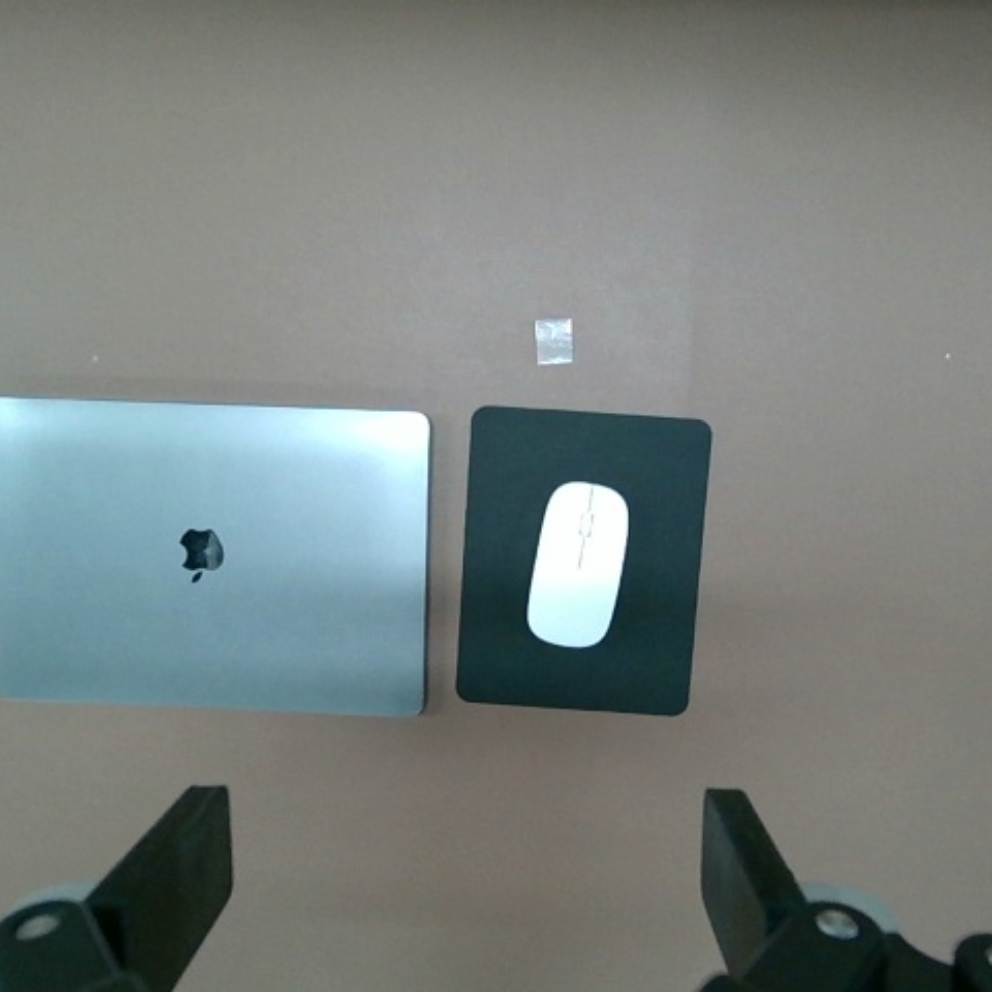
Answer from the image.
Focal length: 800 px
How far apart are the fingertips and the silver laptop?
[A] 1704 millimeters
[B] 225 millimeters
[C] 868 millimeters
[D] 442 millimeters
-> [D] 442 millimeters
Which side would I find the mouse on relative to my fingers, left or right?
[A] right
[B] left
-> [A] right
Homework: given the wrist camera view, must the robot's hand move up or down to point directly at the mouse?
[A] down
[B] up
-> [B] up
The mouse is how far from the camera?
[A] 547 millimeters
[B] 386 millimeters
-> [A] 547 millimeters
